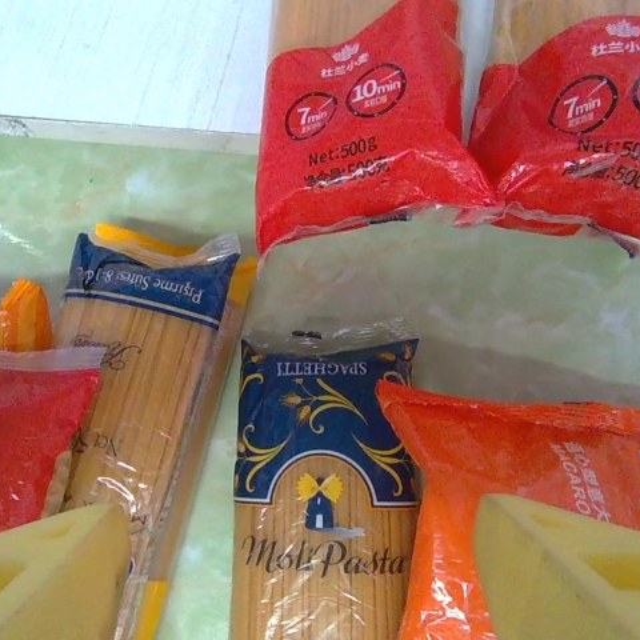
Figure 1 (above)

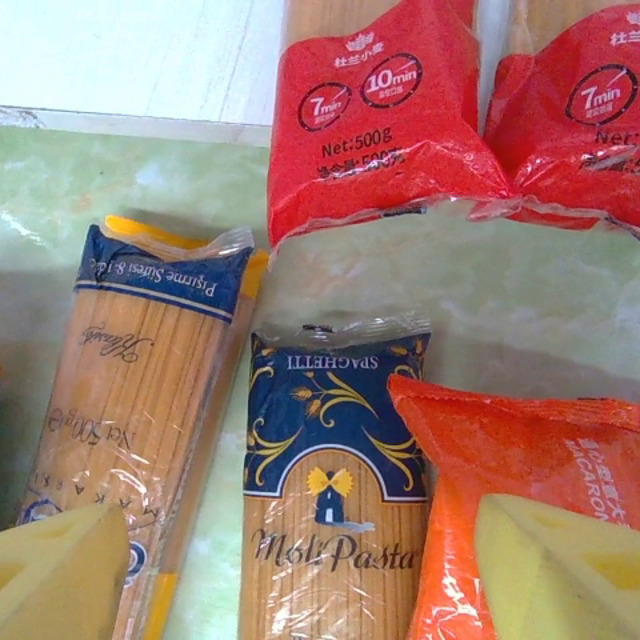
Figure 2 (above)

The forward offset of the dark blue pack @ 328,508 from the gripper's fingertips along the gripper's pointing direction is eighty-eight millimetres.
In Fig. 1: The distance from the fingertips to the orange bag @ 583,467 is one hundred thirty-six millimetres.
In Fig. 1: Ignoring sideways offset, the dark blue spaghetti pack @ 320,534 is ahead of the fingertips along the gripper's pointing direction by eighty-three millimetres.
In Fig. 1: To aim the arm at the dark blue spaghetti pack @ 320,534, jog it ten millimetres to the right and ninety-one millimetres down.
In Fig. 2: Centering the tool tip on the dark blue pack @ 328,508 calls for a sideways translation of thirteen millimetres to the right.
